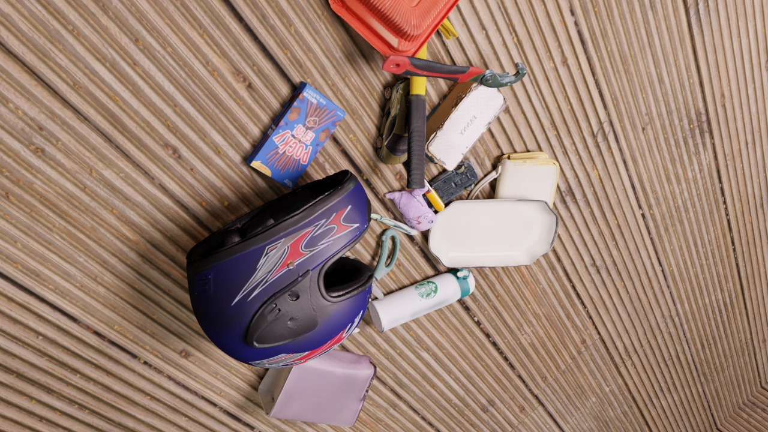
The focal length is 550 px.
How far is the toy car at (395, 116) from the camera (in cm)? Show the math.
Edge pixels: (396, 82), (392, 164)
True size ≈ 14.3 cm
Size in pixels = √((396 − 392)² + (164 − 82)²) = 82 px
Distance = focal length × true size / size in pixels = 550 × 14.3 / 82 = 95.9 cm
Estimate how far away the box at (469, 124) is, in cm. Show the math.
Edge pixels: (496, 88), (434, 162)
True size ≈ 17.3 cm
Size in pixels = √((496 − 434)² + (162 − 88)²) = 97 px
Distance = focal length × true size / size in pixels = 550 × 17.3 / 97 = 98.1 cm
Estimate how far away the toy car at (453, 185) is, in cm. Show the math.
Edge pixels: (436, 192), (474, 169)
True size ≈ 8.6 cm
Size in pixels = √((474 − 436)² + (192 − 169)²) = 44 px
Distance = focal length × true size / size in pixels = 550 × 8.6 / 44 = 107.5 cm
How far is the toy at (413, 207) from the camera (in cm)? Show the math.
Edge pixels: (384, 194), (432, 225)
True size ≈ 10.8 cm
Size in pixels = √((432 − 384)² + (225 − 194)²) = 57 px
Distance = focal length × true size / size in pixels = 550 × 10.8 / 57 = 104.2 cm
